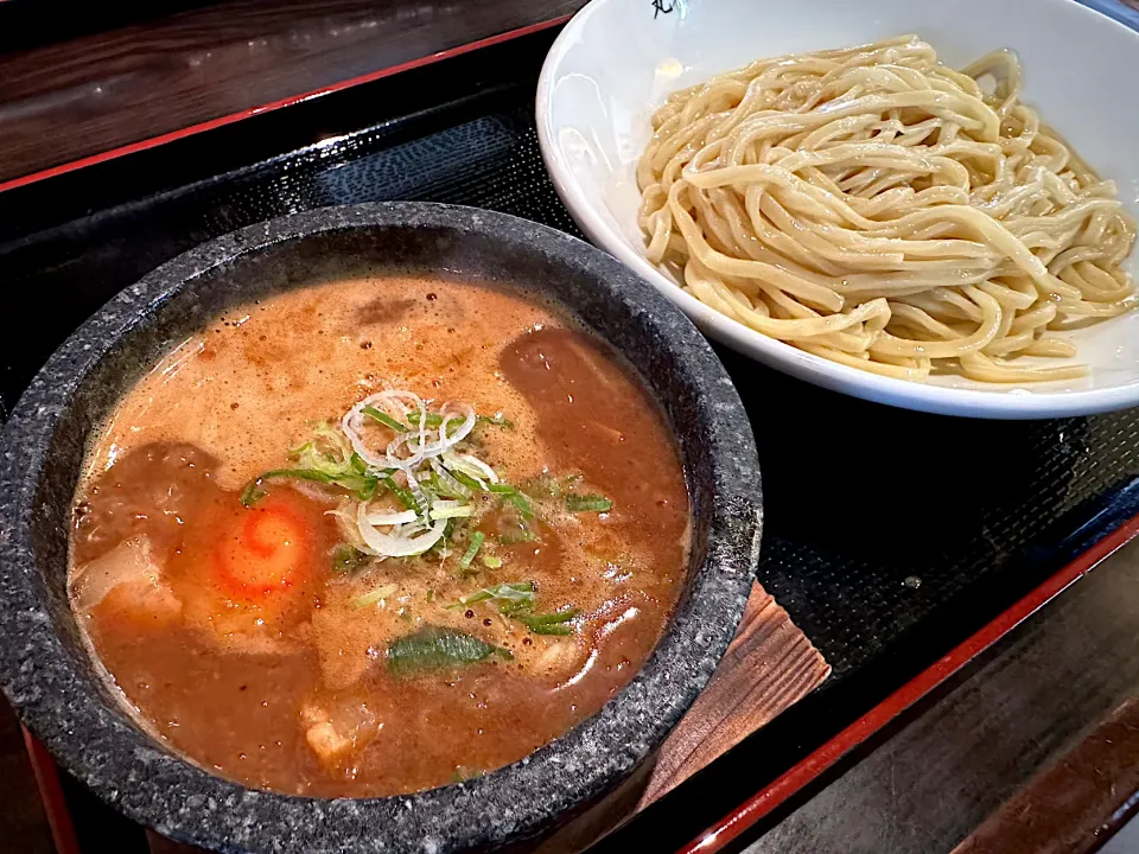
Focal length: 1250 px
**Question:** What is the distance between the brown soup broth at (335, 619) and point (635, 324), measured point to point (millimetres)?
**Answer:** 104 millimetres.

**Question:** Tell me if point (337, 261) is nearer to the camera than 690 millimetres. Reply YES or NO.
**Answer:** YES.

**Question:** Could you check if point (635, 324) is closer to the camera than 100 millimetres? Reply YES or NO.
**Answer:** NO.

**Question:** Estimate the true distance between point (337, 261) and point (497, 558). I need it in millimetres.
**Answer:** 100 millimetres.

**Question:** which of point (631, 295) and the brown soup broth at (335, 619) does the camera see from farther away
**Answer:** Point (631, 295).

**Question:** Tell me the distance from the camera to point (497, 558). I need it in millimetres.
**Answer:** 283 millimetres.

